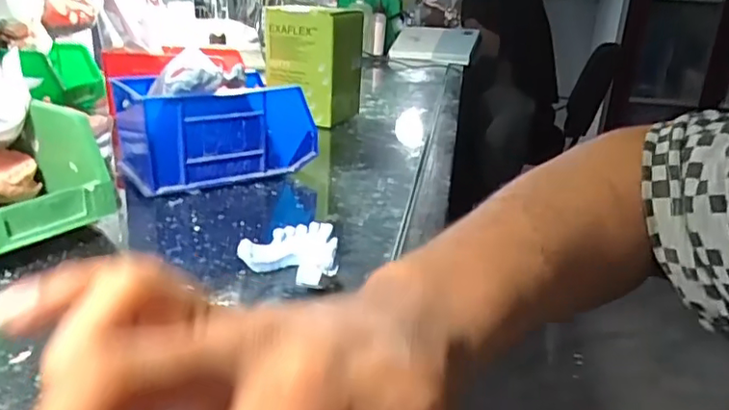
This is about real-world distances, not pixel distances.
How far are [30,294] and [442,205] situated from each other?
39.8cm

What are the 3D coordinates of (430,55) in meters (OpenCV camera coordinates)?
(0.164, -0.370, 1.448)

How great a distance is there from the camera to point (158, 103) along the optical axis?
18.86 inches

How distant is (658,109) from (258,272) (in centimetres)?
252.8

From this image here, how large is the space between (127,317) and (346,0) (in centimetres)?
163.2

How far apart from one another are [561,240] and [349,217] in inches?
9.15

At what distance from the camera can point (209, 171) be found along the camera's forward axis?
530 mm

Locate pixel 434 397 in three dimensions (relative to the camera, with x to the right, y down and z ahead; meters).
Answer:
(0.020, 0.056, 0.170)

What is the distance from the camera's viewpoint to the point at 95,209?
410 mm

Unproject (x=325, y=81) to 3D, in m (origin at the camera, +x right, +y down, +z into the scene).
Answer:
(-0.050, -0.159, 0.748)

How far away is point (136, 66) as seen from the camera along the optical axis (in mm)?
715

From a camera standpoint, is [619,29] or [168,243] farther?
[619,29]

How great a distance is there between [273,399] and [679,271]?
264 mm

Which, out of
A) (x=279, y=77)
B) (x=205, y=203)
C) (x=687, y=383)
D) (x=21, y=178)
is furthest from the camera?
(x=687, y=383)

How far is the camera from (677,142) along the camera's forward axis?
1.068 ft

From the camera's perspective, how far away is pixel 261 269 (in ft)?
1.25

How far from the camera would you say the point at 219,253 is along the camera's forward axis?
0.41 metres

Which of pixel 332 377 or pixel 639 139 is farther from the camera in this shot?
pixel 639 139

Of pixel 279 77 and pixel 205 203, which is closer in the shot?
pixel 205 203

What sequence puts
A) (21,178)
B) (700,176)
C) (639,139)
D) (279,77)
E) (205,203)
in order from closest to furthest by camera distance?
(700,176), (639,139), (21,178), (205,203), (279,77)

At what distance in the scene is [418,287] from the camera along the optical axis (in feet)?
0.77

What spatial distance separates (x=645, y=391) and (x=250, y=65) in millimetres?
1175

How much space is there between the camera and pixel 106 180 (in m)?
0.41
